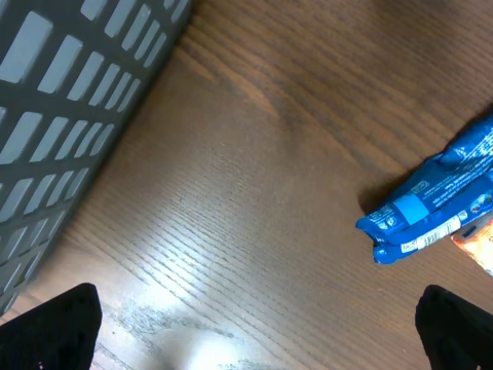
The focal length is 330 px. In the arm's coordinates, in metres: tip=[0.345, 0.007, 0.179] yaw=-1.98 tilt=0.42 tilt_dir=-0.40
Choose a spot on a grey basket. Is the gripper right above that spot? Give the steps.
Grey basket: pixel (42, 66)
Where the gripper would land: (255, 216)
Gap right in the picture ≈ -0.085 m
Gap up in the picture ≈ 0.079 m
Picture right, in the arm's axes = (cos(yaw), sin(yaw)) = (cos(-1.98), sin(-1.98)) = (-0.398, -0.917)
Picture up, in the arm's axes = (-sin(yaw), cos(yaw)) = (0.917, -0.398)
Move = gap right × picture right + gap up × picture up = -0.085 × (-0.398, -0.917) + 0.079 × (0.917, -0.398) = (0.106, 0.047) m
Goal = tip + move = (0.345, 0.007) + (0.106, 0.047) = (0.451, 0.054) m
Distance to move = √(0.106² + 0.047²) = 0.116 m
Lined up (within 0.02 m)? 0.116 ≥ 0.02, so no
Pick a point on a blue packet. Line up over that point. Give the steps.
Blue packet: pixel (464, 181)
Where the gripper would land: (255, 216)
Gap right in the picture ≈ 0.160 m
Gap up in the picture ≈ 0.032 m
Picture right, in the arm's axes = (cos(yaw), sin(yaw)) = (cos(-1.98), sin(-1.98)) = (-0.398, -0.917)
Picture up, in the arm's axes = (-sin(yaw), cos(yaw)) = (0.917, -0.398)
Move = gap right × picture right + gap up × picture up = 0.160 × (-0.398, -0.917) + 0.032 × (0.917, -0.398) = (-0.034, -0.159) m
Goal = tip + move = (0.345, 0.007) + (-0.034, -0.159) = (0.311, -0.152) m
Distance to move = √((-0.034)² + (-0.159)²) = 0.163 m
Lined up already (within 0.02 m)? 0.163 ≥ 0.02, so no
